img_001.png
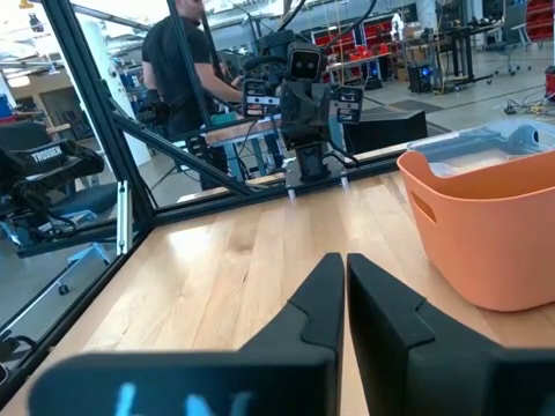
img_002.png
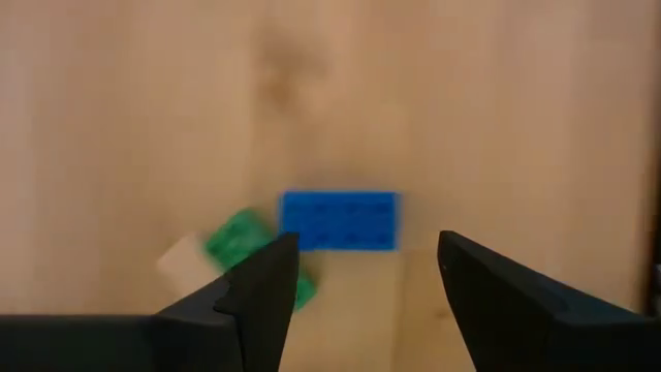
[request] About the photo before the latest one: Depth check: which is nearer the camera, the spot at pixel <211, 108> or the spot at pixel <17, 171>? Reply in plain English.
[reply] From the camera's viewpoint, the closer of the spot at pixel <211, 108> and the spot at pixel <17, 171> is the spot at pixel <17, 171>.
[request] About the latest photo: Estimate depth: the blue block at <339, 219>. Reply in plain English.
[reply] The z-distance from the camera to the blue block at <339, 219> is 193 mm.
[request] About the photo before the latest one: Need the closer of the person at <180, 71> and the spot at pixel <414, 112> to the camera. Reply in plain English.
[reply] The nearer to the camera, of the person at <180, 71> and the spot at pixel <414, 112>, is the person at <180, 71>.
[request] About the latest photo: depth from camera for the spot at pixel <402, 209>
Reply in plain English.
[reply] Looking through the camera, the spot at pixel <402, 209> is about 214 mm away.
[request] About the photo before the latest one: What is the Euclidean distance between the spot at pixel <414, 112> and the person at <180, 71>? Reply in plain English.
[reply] Going straight from the spot at pixel <414, 112> to the person at <180, 71> covers 1510 mm.
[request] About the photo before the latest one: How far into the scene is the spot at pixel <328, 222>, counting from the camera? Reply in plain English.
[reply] The depth of the spot at pixel <328, 222> is 585 mm.
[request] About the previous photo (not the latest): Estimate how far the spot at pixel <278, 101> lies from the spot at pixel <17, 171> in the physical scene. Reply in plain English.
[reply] The segment joining the spot at pixel <17, 171> and the spot at pixel <278, 101> has a length of 545 mm.
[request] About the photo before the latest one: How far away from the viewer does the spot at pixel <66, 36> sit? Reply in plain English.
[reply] The spot at pixel <66, 36> appears at a camera distance of 670 mm.
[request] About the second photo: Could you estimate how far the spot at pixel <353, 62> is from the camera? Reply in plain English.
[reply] The spot at pixel <353, 62> lies at roughly 209 mm from the camera.
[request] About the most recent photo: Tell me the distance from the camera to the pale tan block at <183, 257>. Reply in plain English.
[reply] The estimated depth of the pale tan block at <183, 257> from the camera is 210 mm.
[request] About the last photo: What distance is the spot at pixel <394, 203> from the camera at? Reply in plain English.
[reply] From the lens, the spot at pixel <394, 203> is about 193 mm away.
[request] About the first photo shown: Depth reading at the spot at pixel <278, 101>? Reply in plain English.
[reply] Relative to the camera, the spot at pixel <278, 101> sits at a depth of 576 mm.
